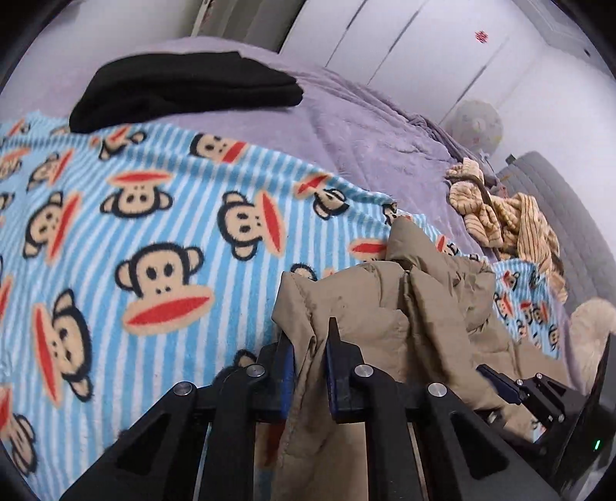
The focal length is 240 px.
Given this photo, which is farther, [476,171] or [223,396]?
[476,171]

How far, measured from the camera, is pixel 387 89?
150.1 centimetres

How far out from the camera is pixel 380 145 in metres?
0.542

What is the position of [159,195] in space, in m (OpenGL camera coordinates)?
(-0.149, 0.068, -0.195)

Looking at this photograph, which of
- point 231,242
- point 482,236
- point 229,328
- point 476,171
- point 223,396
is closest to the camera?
point 223,396

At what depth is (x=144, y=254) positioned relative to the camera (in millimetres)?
158

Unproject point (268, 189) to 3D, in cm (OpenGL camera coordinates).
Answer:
(-4.6, 8.2, -25.5)

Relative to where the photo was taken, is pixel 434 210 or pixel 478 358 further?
pixel 434 210

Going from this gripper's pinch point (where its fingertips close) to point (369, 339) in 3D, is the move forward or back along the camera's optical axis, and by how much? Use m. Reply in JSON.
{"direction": "forward", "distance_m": 0.042}

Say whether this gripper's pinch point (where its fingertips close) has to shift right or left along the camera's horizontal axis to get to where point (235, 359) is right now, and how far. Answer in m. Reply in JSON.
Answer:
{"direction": "left", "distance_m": 0.054}

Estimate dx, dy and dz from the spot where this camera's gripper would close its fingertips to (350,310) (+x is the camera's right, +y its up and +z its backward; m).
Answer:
(0.031, -0.001, -0.048)

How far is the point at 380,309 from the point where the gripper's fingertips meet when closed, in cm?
8.3

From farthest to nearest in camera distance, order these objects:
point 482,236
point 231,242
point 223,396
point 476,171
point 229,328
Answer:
point 476,171 → point 482,236 → point 231,242 → point 229,328 → point 223,396

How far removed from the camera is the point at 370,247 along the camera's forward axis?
0.292 meters

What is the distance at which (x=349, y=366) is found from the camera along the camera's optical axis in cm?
8.2

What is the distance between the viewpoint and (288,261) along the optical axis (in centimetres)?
22.9

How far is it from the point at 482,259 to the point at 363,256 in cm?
39.4

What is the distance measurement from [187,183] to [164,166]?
0.128 ft

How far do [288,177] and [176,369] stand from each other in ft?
0.778

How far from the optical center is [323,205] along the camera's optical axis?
0.920 feet

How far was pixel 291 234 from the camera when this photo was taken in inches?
9.61

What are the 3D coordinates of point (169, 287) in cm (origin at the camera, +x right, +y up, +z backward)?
(-10.6, -1.8, -15.6)

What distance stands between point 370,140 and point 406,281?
0.453m

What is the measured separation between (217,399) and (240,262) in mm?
149

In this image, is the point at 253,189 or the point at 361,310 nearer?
the point at 361,310

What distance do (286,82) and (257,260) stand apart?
0.400 metres

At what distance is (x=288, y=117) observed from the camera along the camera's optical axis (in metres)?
0.418
